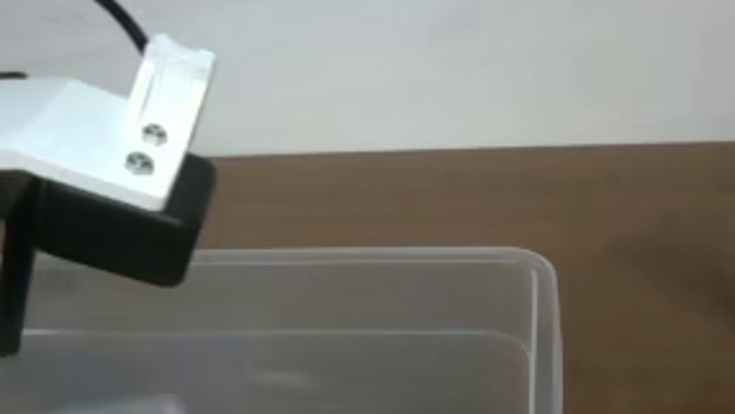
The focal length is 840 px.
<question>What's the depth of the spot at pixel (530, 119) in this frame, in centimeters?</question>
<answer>I'd estimate 63.2 centimeters.</answer>
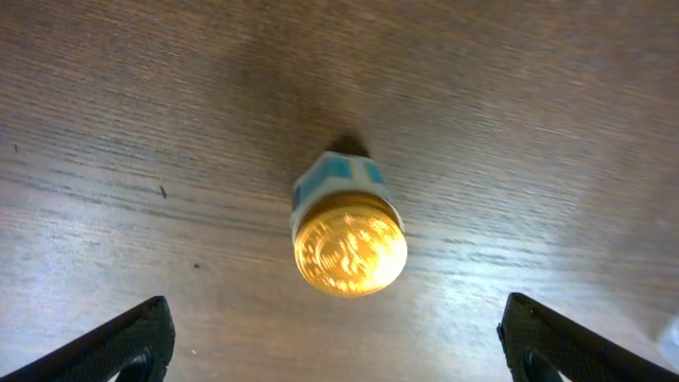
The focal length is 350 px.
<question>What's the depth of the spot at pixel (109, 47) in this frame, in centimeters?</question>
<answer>I'd estimate 13.2 centimeters.</answer>
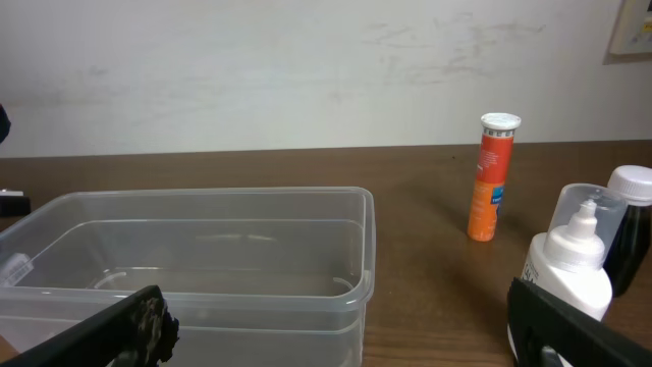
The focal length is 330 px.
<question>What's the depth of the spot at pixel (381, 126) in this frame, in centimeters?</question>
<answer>I'd estimate 62.4 centimeters.</answer>
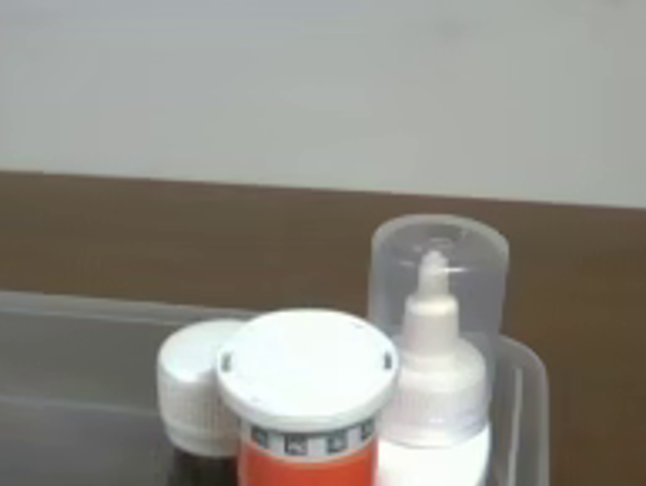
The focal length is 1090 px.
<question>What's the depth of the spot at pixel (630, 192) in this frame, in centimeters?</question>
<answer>I'd estimate 61.6 centimeters.</answer>
